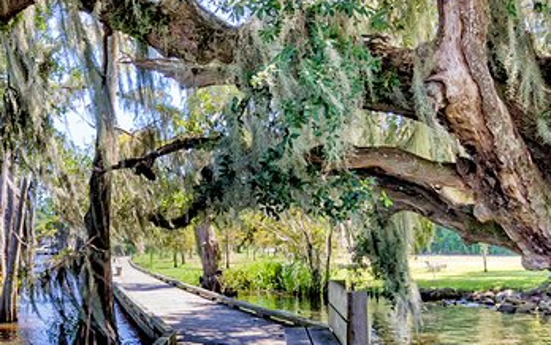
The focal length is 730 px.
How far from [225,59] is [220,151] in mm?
1199

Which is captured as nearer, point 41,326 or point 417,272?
point 41,326

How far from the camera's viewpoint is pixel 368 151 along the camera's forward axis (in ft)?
18.3

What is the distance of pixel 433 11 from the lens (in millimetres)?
7171

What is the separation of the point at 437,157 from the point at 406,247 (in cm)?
144

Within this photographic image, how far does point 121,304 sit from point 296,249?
16.5 feet

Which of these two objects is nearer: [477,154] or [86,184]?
[477,154]

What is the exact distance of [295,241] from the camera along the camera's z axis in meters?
18.2

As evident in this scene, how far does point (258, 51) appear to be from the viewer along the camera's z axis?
5063mm

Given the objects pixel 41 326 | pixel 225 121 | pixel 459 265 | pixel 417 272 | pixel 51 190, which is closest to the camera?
pixel 225 121

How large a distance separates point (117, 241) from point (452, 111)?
7.35 m

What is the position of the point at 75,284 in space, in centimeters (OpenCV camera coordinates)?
(-234, 130, 845)

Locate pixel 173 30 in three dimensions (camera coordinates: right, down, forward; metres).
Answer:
(-0.79, -1.10, 5.56)

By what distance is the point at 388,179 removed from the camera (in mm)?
6104

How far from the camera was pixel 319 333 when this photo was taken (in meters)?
6.79

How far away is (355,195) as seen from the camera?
5.43m

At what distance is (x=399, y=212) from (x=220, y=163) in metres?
2.33

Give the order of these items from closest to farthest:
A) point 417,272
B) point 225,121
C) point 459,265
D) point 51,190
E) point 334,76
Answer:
point 334,76 → point 225,121 → point 51,190 → point 417,272 → point 459,265

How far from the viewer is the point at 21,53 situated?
6.27 meters

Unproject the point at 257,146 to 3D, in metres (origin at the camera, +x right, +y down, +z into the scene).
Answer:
(-0.15, -0.21, 5.70)

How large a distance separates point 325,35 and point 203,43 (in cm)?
131

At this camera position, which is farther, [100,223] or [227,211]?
[100,223]

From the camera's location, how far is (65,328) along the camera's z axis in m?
8.94
